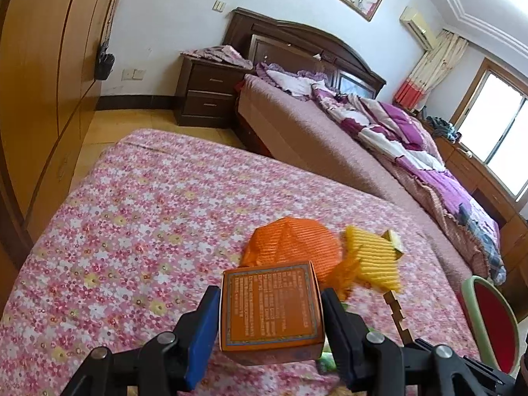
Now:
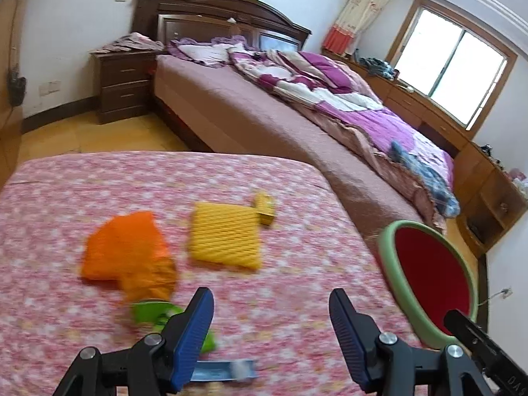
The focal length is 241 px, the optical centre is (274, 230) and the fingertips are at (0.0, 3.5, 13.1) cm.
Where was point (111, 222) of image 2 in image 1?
[284, 221]
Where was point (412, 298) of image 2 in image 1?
[487, 340]
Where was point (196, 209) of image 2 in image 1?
[349, 231]
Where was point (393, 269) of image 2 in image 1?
[475, 313]
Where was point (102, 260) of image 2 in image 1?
[276, 255]
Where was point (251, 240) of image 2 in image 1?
[393, 268]
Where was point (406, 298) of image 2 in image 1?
[483, 338]
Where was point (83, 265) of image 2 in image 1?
[243, 254]
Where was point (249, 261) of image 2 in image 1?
[392, 284]
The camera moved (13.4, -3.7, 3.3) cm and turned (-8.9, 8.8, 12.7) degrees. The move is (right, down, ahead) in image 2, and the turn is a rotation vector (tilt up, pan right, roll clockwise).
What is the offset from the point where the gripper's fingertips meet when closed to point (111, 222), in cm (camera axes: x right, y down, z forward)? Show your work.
Same point in image 1: (284, 221)
Lens distortion: too large to triangulate
Estimated depth ≈ 20.3 cm
Right of the camera ≈ -16.6 cm
Down from the camera ≈ -0.8 cm
Offset = (right, down, depth) - fingertips = (-16.6, -0.8, 20.3) - (0.0, 3.5, 13.1) = (-16.6, -4.3, 7.2) cm
Between the fingers? no
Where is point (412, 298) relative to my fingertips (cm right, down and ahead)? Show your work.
Same point in image 1: (487, 340)
Lens distortion: too large to triangulate
Estimated depth ≈ 27.0 cm
Right of the camera ≈ 18.1 cm
Down from the camera ≈ 9.0 cm
Offset = (right, down, depth) - fingertips = (18.1, 9.0, 27.0) - (0.0, 3.5, 13.1) = (18.1, 5.5, 13.9) cm
Between the fingers? no
